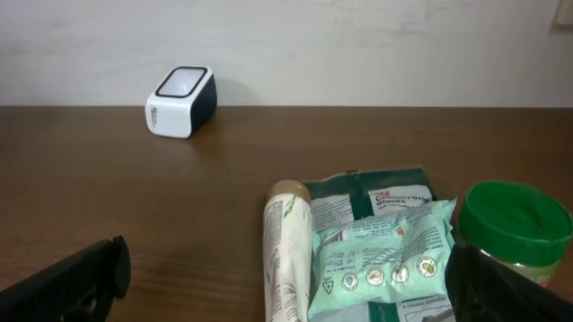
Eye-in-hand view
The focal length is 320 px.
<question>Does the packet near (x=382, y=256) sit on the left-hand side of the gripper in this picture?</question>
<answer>No.</answer>
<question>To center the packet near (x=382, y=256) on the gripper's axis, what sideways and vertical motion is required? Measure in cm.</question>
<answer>7.6 to the right and 10.4 down</answer>
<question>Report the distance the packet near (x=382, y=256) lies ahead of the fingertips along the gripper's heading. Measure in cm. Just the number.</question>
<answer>11.0</answer>
